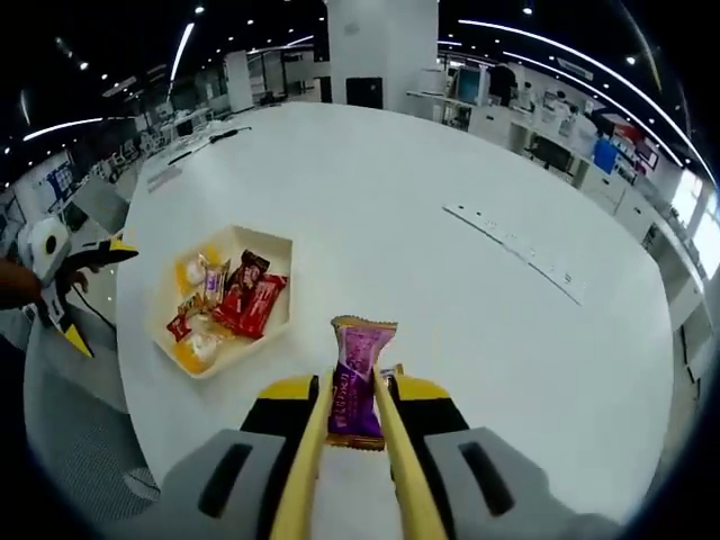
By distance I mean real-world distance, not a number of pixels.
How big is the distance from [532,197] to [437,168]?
25.6 centimetres

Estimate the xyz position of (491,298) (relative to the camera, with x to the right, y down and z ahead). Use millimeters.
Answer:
(169, 33, 262)

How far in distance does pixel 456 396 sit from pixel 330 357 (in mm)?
131

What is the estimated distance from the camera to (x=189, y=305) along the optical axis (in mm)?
245

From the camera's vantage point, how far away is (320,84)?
2.789 meters

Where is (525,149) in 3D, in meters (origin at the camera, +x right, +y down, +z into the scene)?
(2.120, -1.549, 2.101)

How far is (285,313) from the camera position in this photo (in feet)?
0.822

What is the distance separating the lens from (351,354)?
0.413 ft

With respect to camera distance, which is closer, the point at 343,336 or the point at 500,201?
the point at 343,336

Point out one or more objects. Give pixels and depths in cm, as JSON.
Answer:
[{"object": "glossy purple candy wrapper", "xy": [356, 383], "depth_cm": 11.5}]

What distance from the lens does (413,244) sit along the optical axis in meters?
0.327

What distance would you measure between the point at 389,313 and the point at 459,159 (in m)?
0.528

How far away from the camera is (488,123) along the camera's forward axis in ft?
5.134

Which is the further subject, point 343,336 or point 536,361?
point 536,361

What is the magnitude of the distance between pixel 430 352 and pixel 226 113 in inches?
263.58

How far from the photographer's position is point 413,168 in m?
0.497

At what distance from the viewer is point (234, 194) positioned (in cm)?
44.5

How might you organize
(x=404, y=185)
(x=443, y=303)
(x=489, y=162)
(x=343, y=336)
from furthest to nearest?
(x=489, y=162) → (x=404, y=185) → (x=443, y=303) → (x=343, y=336)
